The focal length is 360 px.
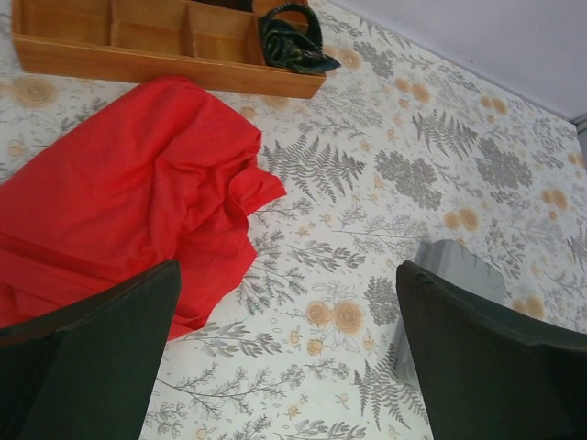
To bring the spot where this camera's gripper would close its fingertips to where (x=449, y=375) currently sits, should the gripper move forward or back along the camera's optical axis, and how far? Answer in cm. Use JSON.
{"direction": "back", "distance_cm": 4.9}

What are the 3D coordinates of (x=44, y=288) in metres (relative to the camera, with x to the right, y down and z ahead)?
(-0.211, 0.054, 0.296)

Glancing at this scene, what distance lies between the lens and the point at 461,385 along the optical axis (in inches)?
3.69

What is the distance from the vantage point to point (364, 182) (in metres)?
0.509

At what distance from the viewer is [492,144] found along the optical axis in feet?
2.185

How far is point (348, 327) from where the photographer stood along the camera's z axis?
1.405 ft

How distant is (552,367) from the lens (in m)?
0.061

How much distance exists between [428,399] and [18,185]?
0.369 meters

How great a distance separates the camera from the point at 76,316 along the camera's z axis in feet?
0.285

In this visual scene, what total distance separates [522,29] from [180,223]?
69.8 centimetres

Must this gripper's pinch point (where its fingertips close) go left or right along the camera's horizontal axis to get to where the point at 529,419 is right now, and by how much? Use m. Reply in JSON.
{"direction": "right", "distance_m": 0.050}

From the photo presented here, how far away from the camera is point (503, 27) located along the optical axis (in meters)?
0.638

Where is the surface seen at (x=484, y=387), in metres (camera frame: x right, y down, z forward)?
(0.044, 0.038, 0.083)

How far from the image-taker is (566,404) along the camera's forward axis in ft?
0.196

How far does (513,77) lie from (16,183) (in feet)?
2.862

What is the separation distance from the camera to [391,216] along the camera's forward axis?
1.674 feet

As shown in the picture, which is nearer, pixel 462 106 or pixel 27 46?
pixel 27 46

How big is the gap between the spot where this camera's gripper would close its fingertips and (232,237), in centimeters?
21.8

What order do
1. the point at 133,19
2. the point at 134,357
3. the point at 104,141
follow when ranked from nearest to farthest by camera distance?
1. the point at 134,357
2. the point at 104,141
3. the point at 133,19

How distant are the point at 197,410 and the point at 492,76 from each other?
0.808 metres

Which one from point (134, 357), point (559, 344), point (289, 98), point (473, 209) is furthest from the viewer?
point (473, 209)

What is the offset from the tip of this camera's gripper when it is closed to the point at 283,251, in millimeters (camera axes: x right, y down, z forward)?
(-10, 14, 276)

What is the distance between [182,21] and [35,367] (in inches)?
18.45

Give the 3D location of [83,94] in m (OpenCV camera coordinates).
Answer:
(-0.232, -0.141, 0.384)

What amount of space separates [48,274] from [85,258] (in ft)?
0.102

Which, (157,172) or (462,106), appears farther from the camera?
(462,106)

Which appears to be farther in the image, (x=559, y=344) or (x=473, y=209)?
(x=473, y=209)
